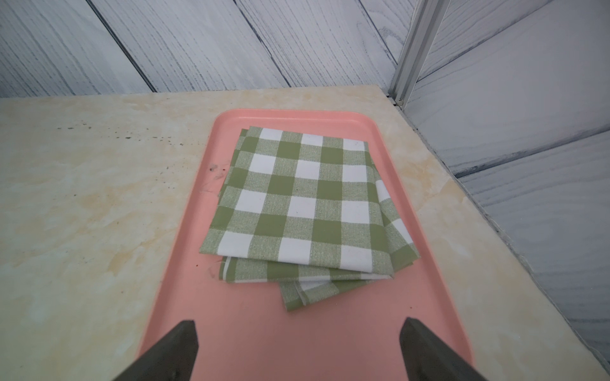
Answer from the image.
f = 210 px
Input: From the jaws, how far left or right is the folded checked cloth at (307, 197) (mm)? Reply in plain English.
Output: About 4 millimeters to the right, I think.
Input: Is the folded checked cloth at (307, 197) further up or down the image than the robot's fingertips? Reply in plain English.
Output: The folded checked cloth at (307, 197) is further up in the image.
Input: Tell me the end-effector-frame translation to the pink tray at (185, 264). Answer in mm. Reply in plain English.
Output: The gripper should go 96 millimeters to the left, 35 millimeters down and 72 millimeters forward.
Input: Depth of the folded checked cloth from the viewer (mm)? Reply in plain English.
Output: Roughly 200 millimeters from the viewpoint.
